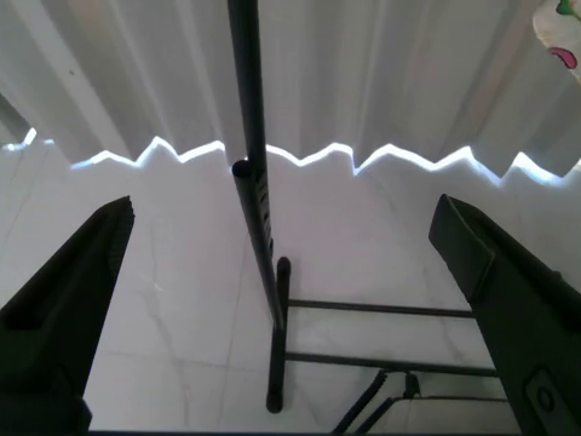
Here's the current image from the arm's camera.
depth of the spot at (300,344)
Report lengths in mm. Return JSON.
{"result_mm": 1034}
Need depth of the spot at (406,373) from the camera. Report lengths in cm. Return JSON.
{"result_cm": 100}
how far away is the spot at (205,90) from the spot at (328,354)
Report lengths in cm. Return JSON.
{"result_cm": 79}
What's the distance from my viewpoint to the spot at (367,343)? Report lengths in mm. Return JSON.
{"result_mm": 1036}
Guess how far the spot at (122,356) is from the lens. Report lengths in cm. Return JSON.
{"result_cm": 101}
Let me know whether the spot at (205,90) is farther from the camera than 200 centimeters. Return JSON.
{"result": false}
